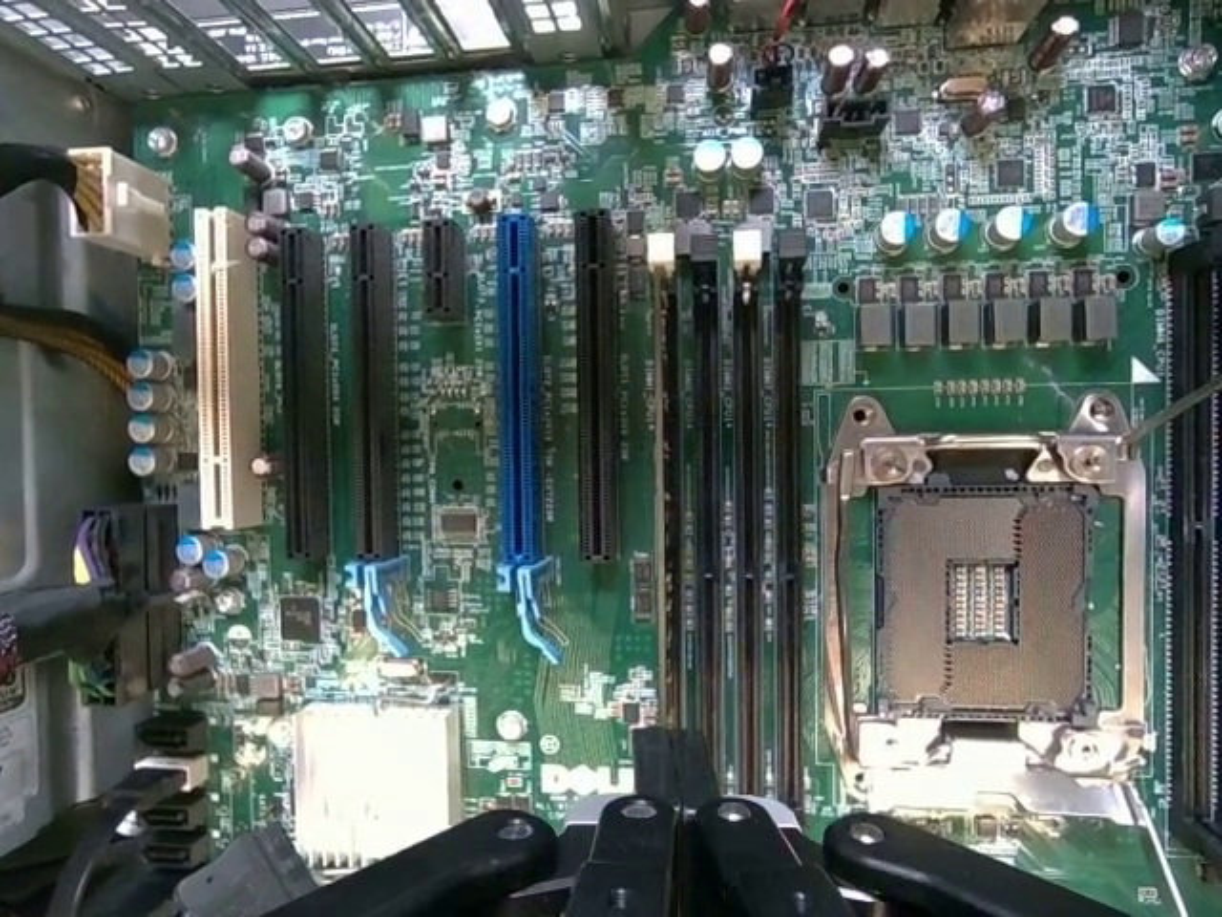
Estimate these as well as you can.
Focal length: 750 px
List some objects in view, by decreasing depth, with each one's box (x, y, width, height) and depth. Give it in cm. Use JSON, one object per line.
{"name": "cylindrical capacitor", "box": [128, 413, 48, 32], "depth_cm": 20.9}
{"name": "cylindrical capacitor", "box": [128, 445, 48, 33], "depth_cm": 20.9}
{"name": "cylindrical capacitor", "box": [126, 380, 50, 33], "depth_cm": 20.9}
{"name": "cylindrical capacitor", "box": [126, 348, 50, 34], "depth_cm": 20.8}
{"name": "black expansion slot", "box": [281, 227, 51, 335], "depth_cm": 20.3}
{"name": "cylindrical capacitor", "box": [229, 145, 44, 40], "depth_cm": 20.3}
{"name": "black expansion slot", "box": [349, 224, 52, 336], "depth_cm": 20.2}
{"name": "white PCI slot", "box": [195, 208, 68, 321], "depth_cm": 19.9}
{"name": "black expansion slot", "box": [575, 210, 44, 352], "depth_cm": 19.1}
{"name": "cylindrical capacitor", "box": [729, 136, 35, 45], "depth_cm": 18.6}
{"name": "cylindrical capacitor", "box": [706, 42, 29, 52], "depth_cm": 18.2}
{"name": "cylindrical capacitor", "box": [874, 210, 44, 46], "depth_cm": 18.2}
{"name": "cylindrical capacitor", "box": [926, 208, 44, 46], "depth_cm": 18.0}
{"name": "cylindrical capacitor", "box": [821, 44, 34, 53], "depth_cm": 17.9}
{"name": "cylindrical capacitor", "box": [983, 204, 48, 48], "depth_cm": 17.8}
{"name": "cylindrical capacitor", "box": [853, 48, 37, 46], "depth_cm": 17.7}
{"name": "cylindrical capacitor", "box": [1046, 201, 54, 47], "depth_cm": 17.6}
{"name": "cylindrical capacitor", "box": [960, 90, 48, 48], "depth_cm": 17.4}
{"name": "black expansion slot", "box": [1169, 216, 53, 655], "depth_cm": 17.3}
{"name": "cylindrical capacitor", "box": [1027, 15, 54, 58], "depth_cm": 17.2}

